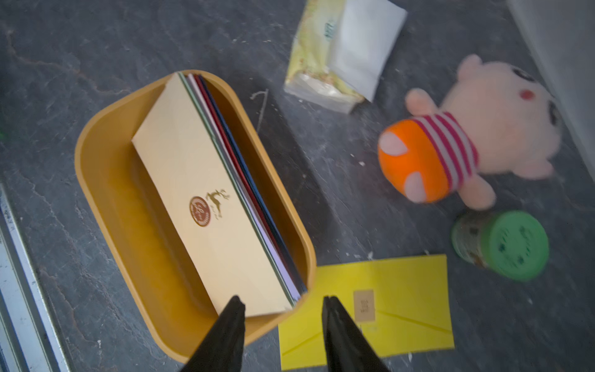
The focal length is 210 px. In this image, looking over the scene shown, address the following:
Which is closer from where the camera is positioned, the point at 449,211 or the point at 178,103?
the point at 178,103

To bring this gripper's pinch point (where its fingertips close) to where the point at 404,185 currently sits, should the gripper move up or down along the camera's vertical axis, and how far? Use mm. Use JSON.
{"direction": "up", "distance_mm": 52}

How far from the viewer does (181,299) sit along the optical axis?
0.24 meters

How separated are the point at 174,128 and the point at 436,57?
13.88 inches

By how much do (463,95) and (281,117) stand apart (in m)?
0.20

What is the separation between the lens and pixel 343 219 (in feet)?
0.89

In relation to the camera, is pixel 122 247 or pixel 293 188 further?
pixel 293 188

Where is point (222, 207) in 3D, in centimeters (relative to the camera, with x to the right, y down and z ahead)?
(-6.2, 1.9, 19.9)

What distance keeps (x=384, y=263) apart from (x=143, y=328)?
304mm

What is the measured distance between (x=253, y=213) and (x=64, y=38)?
33.5 centimetres

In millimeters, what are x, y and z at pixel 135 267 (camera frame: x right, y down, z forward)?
(-146, 72, 200)

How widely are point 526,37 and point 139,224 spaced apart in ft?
1.88

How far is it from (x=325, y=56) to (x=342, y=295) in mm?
265

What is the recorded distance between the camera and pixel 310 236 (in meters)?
0.27

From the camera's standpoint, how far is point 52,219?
0.824ft

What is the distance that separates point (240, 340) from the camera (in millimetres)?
88

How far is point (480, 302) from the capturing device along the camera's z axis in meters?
0.27

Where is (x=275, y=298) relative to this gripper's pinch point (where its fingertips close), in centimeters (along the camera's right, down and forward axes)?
(-1.2, 4.4, 9.4)

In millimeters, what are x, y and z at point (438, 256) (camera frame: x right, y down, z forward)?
(197, 86, 273)

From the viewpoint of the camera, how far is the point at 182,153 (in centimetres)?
20.9

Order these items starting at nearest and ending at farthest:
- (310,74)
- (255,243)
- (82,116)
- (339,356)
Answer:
(339,356) → (255,243) → (310,74) → (82,116)

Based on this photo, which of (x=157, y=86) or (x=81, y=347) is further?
(x=81, y=347)

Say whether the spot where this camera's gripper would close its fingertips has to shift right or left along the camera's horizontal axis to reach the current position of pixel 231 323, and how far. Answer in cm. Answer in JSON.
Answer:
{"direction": "left", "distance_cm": 2.3}

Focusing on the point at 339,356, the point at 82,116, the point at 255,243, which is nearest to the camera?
the point at 339,356

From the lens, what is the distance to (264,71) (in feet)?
0.91

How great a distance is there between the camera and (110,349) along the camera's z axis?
24.5cm

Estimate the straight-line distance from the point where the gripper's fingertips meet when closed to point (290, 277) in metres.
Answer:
0.10
